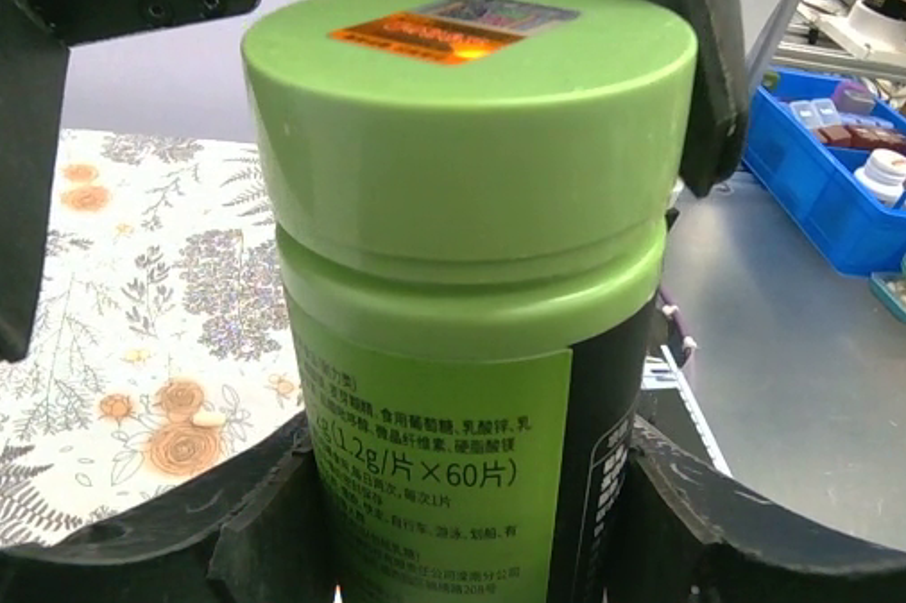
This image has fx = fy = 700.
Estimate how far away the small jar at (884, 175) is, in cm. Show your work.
Real size ≈ 4.8 cm
Opposite edges: (872, 194), (899, 153)
Apparent size = sqrt((899 - 872)^2 + (194 - 153)^2) = 49 px
Depth = focal length * real size / apparent size = 700 * 4.8 / 49 = 68.6 cm
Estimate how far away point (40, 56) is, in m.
0.113
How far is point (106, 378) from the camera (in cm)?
46.1
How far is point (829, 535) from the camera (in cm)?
7.6
